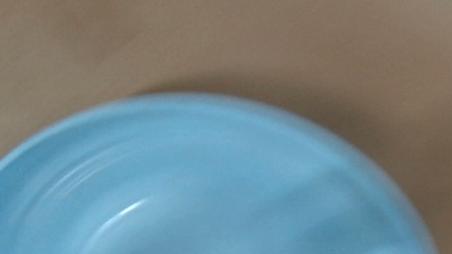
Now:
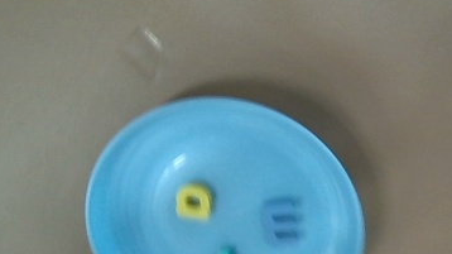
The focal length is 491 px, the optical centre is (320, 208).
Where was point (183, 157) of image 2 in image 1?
[130, 210]
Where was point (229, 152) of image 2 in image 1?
[216, 202]
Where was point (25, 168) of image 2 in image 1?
out of view
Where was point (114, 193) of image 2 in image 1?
out of view
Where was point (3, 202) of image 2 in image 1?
out of view
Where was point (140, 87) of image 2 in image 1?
[66, 76]
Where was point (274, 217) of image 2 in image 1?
out of view
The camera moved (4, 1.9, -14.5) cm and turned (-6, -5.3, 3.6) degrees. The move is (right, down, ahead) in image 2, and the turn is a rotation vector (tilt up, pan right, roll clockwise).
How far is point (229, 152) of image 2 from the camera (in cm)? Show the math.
In image 1: (216, 202)
Lens distortion: small
Corrected for the turn = (216, 202) rotated by (6, 5.3, -3.6) degrees = (260, 156)
Parallax in x = 260 - 229 = 31 px
Pixels from centre = 260 - 320 = -60 px
Depth = (focal length * move right - pixels from centre * move ahead) / parallax = (491 * 4 - (-60) * (-14.5)) / 31 = (1964 - 870) / 31 = 1094 / 31 = 35.3 cm
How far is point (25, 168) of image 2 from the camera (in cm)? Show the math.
In image 1: out of view, so can't triangulate
Depth by eye: about 35.4 cm
